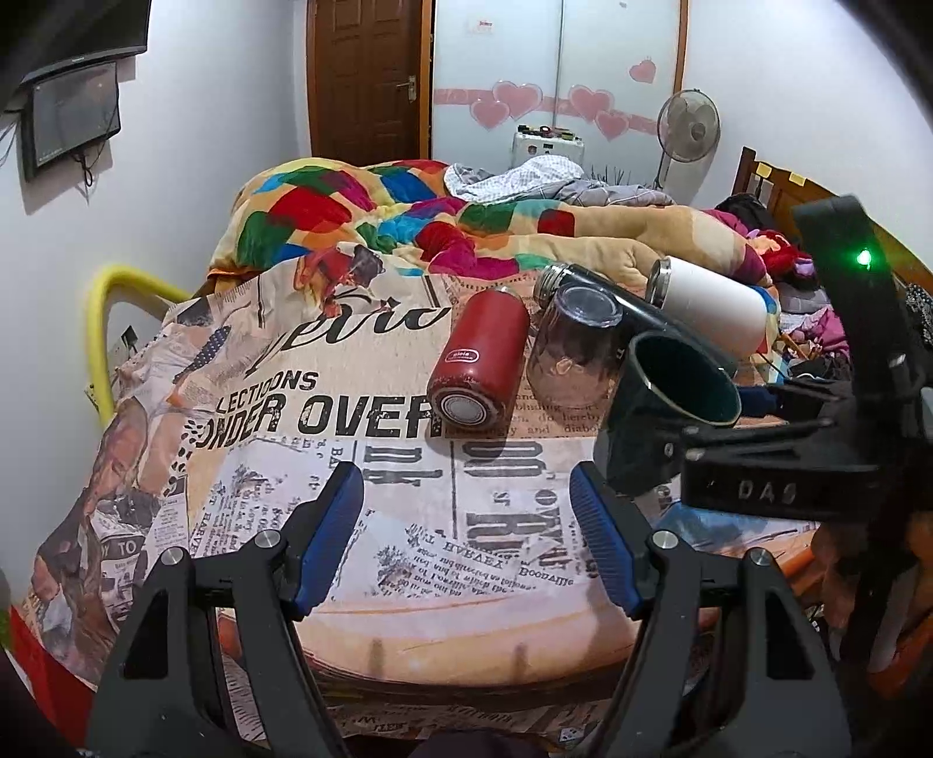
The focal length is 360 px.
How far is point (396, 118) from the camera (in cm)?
210.8
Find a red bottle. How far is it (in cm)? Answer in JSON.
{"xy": [477, 372], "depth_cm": 23.6}
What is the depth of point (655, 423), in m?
0.140
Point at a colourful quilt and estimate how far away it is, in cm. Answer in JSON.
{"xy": [302, 206], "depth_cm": 62.3}
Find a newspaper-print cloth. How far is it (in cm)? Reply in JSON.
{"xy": [467, 585], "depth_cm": 19.3}
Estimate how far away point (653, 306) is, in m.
0.294
